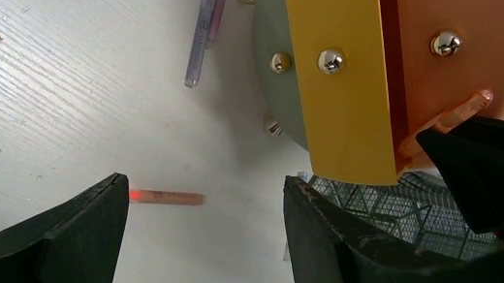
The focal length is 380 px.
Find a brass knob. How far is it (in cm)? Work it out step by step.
Pixel: (446, 44)
Endpoints: (434, 37), (458, 50)
Size in pixels = √((458 - 434)² + (50 - 37)²) = 27 px
Physical size ≈ 1.9 cm
Depth = focal length × physical size / size in pixels = 380 × 1.9 / 27 = 26.7 cm
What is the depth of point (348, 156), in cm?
33.4
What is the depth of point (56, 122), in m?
0.295
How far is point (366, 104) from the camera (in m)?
0.306
